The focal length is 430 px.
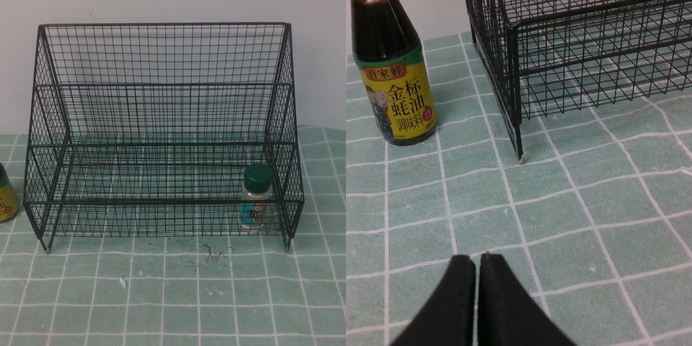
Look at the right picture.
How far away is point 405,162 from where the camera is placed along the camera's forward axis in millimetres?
369

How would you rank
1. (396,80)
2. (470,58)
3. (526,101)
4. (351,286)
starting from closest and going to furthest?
1. (351,286)
2. (396,80)
3. (526,101)
4. (470,58)

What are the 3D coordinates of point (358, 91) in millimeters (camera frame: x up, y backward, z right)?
(92, -469, -178)

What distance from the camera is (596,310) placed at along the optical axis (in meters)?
0.26

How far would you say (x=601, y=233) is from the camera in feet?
0.99

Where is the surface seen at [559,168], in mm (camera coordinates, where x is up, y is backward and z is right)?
(4, -354, 32)

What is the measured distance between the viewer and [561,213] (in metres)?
0.32

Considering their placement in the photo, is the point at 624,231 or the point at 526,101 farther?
the point at 526,101

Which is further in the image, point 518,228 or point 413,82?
point 413,82

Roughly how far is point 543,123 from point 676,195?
0.13m

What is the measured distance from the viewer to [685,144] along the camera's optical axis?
0.37 metres

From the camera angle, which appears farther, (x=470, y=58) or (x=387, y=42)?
(x=470, y=58)

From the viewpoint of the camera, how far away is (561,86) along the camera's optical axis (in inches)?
17.65

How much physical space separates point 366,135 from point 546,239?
211mm

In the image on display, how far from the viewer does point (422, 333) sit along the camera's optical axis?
7.5 cm

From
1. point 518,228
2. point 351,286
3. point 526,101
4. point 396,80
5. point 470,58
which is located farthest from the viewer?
point 470,58

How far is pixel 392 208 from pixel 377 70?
0.11 m

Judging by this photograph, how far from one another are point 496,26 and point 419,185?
0.14m

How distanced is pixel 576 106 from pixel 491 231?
0.17 m

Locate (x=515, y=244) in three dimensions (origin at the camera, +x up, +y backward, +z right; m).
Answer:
(-0.049, -0.295, -0.002)

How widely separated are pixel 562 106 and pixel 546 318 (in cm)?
34.9

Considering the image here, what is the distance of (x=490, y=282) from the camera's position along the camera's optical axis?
97 millimetres

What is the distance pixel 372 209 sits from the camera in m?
0.33
